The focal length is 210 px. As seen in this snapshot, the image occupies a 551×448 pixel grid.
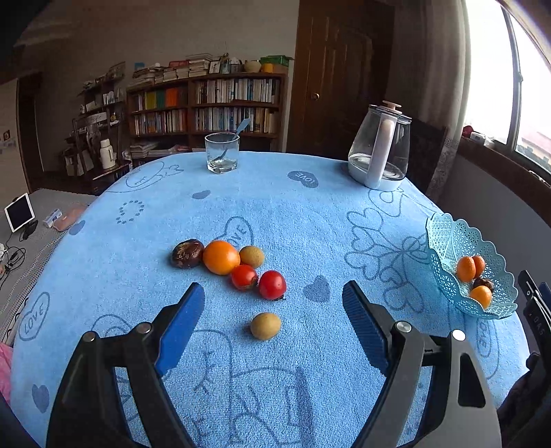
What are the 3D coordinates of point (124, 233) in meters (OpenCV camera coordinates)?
(-0.214, 0.009, 0.249)

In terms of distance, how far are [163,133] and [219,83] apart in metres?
0.752

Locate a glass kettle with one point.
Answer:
(380, 148)

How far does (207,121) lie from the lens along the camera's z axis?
1660 millimetres

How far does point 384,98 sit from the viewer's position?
130.5 centimetres

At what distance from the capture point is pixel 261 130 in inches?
64.89

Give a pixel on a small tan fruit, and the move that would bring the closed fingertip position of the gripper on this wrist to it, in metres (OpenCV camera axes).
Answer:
[252,256], offset (-0.023, -0.003, 0.100)

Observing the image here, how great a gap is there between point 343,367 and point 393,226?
261 millimetres

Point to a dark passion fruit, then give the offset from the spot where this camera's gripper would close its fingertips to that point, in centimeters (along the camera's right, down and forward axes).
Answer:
[187,253], offset (-9.3, -0.6, 8.6)

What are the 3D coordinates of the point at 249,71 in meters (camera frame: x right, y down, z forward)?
(-0.191, -1.236, 1.344)

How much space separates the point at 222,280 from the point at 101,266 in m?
0.163

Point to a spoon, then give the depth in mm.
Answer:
(243, 125), 375 mm

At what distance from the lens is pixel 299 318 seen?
19.2 centimetres

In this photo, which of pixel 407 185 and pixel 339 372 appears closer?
pixel 339 372

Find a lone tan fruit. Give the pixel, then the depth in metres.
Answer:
[265, 326], 0.165 metres

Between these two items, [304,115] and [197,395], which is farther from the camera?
[304,115]

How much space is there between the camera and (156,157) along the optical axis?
1.871 meters

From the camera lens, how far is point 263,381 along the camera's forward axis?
139mm

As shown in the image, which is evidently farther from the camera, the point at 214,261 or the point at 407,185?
the point at 407,185

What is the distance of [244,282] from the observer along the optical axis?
0.667ft

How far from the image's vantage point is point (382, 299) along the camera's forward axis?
210mm

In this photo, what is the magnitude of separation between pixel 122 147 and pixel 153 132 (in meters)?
0.425
